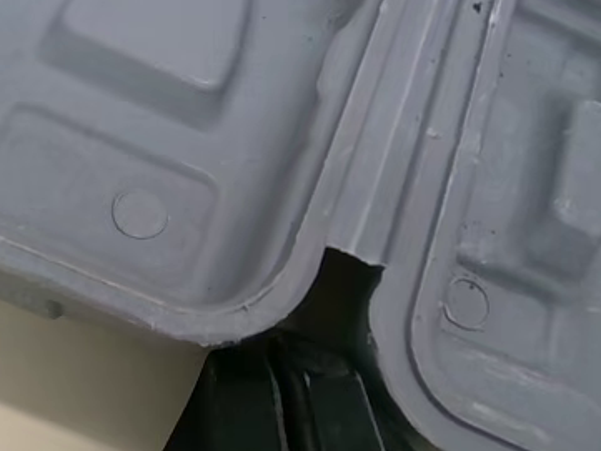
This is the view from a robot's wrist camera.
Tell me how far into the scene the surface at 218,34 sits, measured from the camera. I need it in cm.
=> Relative to the camera, the surface at 218,34 sits at a depth of 10.9 centimetres.
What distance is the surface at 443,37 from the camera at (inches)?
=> The depth of the surface at 443,37 is 4.1 inches.
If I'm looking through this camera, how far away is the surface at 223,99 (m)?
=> Seen from the camera, the surface at 223,99 lies at a depth of 0.105 metres.
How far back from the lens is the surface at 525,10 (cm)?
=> Seen from the camera, the surface at 525,10 lies at a depth of 12.7 centimetres.
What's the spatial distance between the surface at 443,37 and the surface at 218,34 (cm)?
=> The Euclidean distance from the surface at 443,37 to the surface at 218,34 measures 3.5 centimetres.
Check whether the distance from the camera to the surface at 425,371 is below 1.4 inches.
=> no
